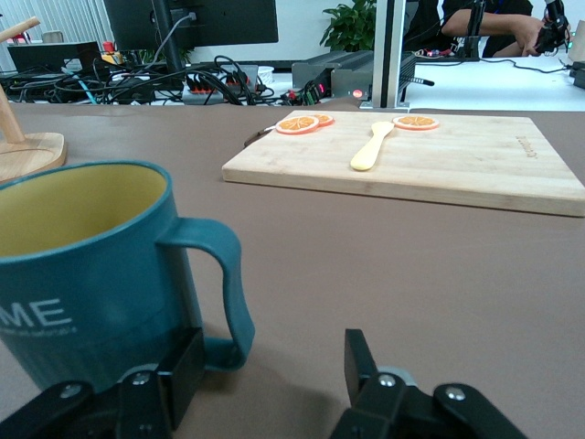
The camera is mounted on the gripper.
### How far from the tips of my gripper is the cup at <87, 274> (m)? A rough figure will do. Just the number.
0.09

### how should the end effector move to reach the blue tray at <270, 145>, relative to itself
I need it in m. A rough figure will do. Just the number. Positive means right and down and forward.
not in frame

